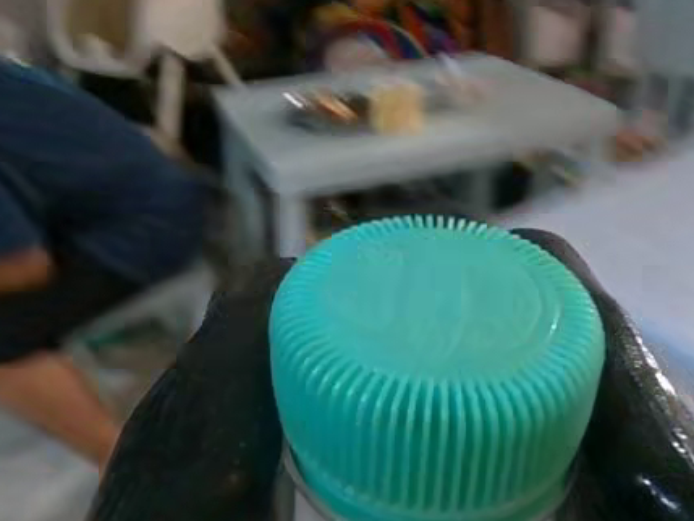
Need to know how much deeper the crouching person seen at (20, 198) is than the teal cap seen at (437, 372).
1) 797 mm 2) 1312 mm
-> 1)
Need to know how much deeper point (88, 272) is than point (646, 387).
1) 2786 mm 2) 1544 mm 3) 474 mm 4) 856 mm
-> 4)
Need to know how much deeper point (183, 228) is than point (313, 463).
1) 230 mm 2) 466 mm 3) 944 mm
-> 3)
i need the depth for point (228, 332)
1) 68 mm 2) 47 mm
-> 1)
Estimate how far from the lens point (300, 360) is.
1) 61 mm 2) 131 mm
-> 1)
What depth would a depth sensor at the camera report for point (594, 363)?
1) 28 mm 2) 61 mm 3) 133 mm 4) 13 mm
-> 2)
Find the real distance, not the image one, between point (183, 228) and the crouching person seen at (20, 198).
1) 236 mm 2) 137 mm
-> 1)
How far is the teal cap seen at (437, 372) from point (228, 332)?
-> 23 mm.
